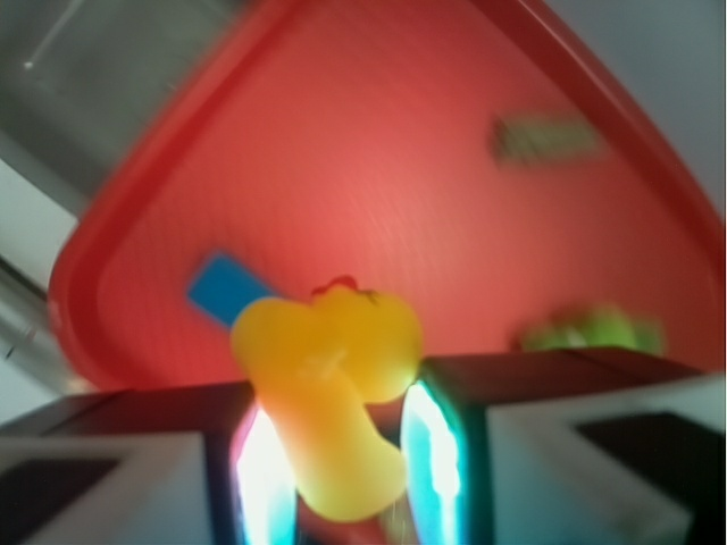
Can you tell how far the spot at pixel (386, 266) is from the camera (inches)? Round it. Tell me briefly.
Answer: The depth of the spot at pixel (386, 266) is 8 in.
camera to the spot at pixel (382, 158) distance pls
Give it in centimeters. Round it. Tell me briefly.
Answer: The range from the camera to the spot at pixel (382, 158) is 20 cm.
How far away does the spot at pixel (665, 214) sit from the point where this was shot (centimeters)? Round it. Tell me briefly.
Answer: The range from the camera to the spot at pixel (665, 214) is 22 cm.
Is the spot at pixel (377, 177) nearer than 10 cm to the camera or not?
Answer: No
